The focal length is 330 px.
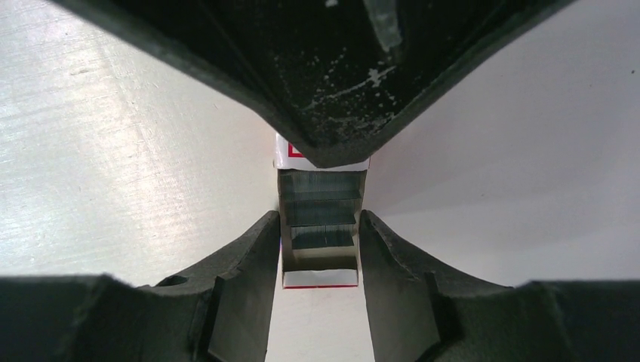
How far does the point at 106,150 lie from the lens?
0.133 m

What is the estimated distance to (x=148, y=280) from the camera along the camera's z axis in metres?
0.162

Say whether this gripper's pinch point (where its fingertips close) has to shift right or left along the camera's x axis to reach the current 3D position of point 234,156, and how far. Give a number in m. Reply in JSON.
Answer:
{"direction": "left", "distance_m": 0.036}

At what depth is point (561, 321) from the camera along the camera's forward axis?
0.032 metres

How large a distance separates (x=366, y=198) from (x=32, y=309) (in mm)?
130

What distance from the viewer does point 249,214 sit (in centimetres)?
15.1

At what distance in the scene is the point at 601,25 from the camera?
0.422ft

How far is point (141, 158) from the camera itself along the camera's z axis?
0.446 feet

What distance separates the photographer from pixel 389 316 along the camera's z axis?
84 millimetres

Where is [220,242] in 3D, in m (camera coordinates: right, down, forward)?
(-0.049, 0.029, 0.156)

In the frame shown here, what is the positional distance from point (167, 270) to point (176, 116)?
7.9cm

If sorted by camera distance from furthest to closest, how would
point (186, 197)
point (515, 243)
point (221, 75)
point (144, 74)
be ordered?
1. point (515, 243)
2. point (186, 197)
3. point (144, 74)
4. point (221, 75)

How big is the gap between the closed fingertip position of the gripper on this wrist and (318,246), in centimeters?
1.3

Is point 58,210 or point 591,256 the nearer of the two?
point 58,210

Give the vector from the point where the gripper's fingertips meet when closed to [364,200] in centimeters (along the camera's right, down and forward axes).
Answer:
(2.2, -0.8, 0.3)

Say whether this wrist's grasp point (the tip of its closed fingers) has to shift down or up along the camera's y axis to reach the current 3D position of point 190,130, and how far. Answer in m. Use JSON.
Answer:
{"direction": "up", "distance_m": 0.038}

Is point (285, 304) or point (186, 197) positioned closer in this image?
point (186, 197)

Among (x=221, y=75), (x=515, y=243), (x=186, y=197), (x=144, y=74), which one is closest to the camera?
(x=221, y=75)

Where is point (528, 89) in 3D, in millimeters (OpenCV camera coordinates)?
(88, -39, 137)

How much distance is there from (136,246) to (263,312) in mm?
86

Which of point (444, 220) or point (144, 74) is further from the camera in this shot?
point (444, 220)

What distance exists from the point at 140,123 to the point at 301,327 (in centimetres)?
13.4

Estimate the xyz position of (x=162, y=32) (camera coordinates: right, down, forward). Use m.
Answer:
(-0.018, -0.016, 0.036)

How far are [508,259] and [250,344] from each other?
5.88 inches

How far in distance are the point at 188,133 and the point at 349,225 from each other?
79mm

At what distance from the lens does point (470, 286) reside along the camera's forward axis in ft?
0.226

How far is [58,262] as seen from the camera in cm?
15.3
